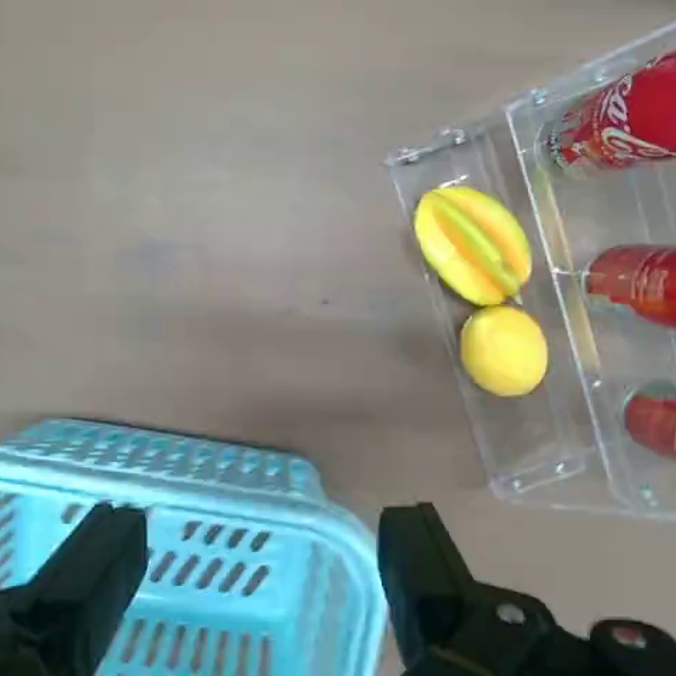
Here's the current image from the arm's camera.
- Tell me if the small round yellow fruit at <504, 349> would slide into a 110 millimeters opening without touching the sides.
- Yes
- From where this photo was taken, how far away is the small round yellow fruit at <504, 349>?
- Approximately 416 millimeters
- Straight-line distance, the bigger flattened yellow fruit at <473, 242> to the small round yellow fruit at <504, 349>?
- Approximately 85 millimeters
